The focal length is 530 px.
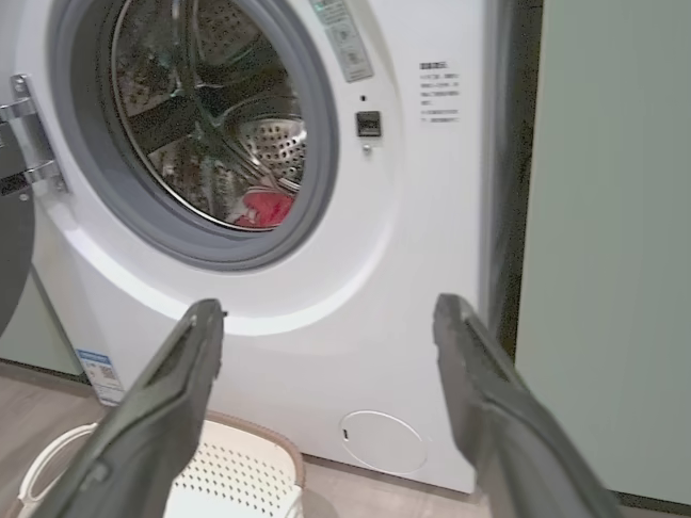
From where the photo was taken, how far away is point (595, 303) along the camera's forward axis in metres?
0.460

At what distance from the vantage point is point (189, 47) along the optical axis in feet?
2.586

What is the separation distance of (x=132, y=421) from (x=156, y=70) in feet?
2.659

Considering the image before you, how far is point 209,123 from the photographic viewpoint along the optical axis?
34.35 inches

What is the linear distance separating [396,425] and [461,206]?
302 mm

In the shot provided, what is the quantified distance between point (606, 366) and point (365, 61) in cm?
35.0

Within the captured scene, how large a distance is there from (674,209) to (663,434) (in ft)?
0.796

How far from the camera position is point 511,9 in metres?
0.370

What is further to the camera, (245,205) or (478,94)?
(245,205)

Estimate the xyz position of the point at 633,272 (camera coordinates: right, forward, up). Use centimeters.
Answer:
(23.6, 43.5, -1.1)

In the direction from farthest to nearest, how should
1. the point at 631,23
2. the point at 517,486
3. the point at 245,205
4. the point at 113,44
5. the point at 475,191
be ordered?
the point at 245,205 → the point at 113,44 → the point at 475,191 → the point at 631,23 → the point at 517,486

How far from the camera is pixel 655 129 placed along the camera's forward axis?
371 mm

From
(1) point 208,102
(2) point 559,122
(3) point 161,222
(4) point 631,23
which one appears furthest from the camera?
(1) point 208,102

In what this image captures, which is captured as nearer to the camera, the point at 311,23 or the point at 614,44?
the point at 614,44

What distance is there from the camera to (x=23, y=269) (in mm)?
594

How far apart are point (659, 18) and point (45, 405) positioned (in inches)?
40.73

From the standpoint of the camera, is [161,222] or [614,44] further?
[161,222]

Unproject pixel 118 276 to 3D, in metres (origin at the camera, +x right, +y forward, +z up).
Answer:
(-0.289, 0.655, -0.024)

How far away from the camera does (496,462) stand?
7.5cm

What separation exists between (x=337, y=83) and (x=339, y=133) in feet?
0.148

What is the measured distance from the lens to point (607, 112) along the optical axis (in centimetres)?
37.5

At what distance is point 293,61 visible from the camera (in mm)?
432

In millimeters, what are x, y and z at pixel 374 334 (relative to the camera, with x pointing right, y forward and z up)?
(30, 555, -79)
